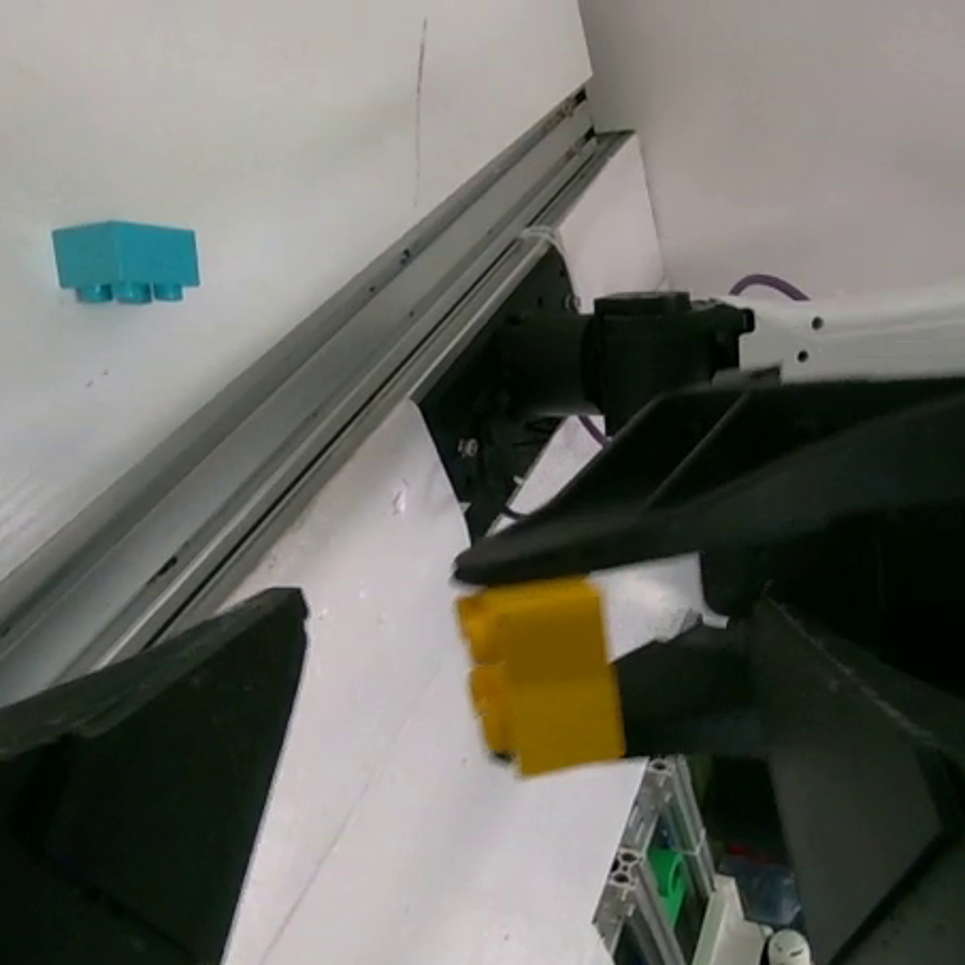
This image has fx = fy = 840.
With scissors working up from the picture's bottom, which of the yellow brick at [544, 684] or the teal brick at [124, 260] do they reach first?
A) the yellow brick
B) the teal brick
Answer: A) the yellow brick
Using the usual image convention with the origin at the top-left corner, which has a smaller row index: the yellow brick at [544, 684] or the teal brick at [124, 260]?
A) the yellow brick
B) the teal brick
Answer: B) the teal brick
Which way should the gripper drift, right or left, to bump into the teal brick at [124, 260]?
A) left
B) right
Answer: A) left
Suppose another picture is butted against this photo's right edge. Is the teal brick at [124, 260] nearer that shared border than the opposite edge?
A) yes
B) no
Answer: B) no
